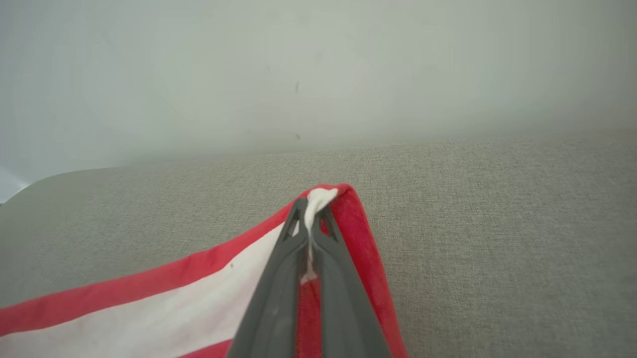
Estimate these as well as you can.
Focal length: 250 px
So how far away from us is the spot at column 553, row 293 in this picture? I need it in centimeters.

11.3 centimeters, roughly.

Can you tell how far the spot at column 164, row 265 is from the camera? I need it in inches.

7.6 inches.

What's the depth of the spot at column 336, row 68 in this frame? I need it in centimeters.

Its depth is about 32.4 centimeters.

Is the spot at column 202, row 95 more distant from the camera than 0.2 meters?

Yes.

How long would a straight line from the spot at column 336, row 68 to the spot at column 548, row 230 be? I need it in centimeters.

Estimated: 29.0 centimeters.

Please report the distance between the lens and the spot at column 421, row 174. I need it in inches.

7.5 inches or so.

